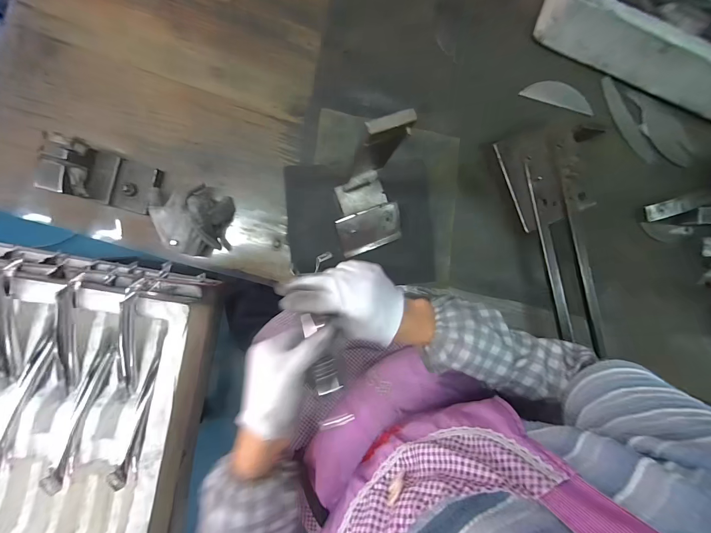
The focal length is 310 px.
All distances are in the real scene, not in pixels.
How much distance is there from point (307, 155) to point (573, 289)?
0.45 meters

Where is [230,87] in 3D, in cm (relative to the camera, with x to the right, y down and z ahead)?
(-17.2, -24.6, 43.0)

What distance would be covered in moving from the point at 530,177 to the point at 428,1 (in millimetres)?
301

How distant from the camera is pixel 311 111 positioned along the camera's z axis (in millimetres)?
451

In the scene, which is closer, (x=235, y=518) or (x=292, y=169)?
(x=235, y=518)

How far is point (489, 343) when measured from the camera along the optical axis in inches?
13.66

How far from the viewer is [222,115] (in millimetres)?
434

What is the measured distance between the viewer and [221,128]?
1.429 feet

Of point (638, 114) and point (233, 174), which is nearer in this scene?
point (233, 174)

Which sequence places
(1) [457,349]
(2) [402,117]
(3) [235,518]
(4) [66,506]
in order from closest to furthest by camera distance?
1. (2) [402,117]
2. (3) [235,518]
3. (1) [457,349]
4. (4) [66,506]

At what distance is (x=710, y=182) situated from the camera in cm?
51.5

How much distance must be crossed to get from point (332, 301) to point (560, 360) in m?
0.27

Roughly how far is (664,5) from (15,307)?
93.6 centimetres

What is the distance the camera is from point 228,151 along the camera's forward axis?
1.437 ft

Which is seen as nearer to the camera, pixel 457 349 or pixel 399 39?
pixel 457 349

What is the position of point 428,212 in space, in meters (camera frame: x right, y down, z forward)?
(0.109, -0.082, 0.472)

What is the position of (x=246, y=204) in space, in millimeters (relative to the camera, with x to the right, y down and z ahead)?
(-154, -87, 440)

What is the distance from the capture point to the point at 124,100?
1.369ft

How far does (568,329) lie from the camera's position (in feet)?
1.54

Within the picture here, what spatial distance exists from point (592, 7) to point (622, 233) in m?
0.34

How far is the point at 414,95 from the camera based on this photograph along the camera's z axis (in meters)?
0.46

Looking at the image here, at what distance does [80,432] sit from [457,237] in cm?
56.7

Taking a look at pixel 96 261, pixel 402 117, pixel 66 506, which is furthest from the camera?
pixel 96 261
